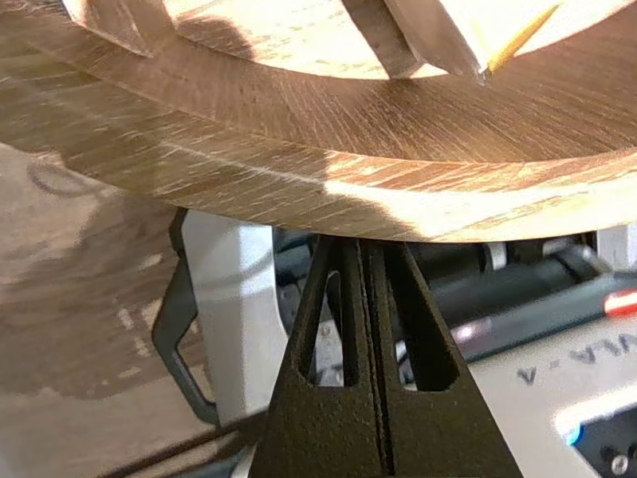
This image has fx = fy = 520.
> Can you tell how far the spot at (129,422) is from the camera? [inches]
37.3 inches.
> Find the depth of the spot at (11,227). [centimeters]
Close to 75.6 centimeters.
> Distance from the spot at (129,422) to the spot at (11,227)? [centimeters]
About 41.4 centimeters.
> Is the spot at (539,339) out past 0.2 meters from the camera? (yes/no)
Yes
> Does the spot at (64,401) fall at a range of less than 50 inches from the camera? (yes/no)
Yes
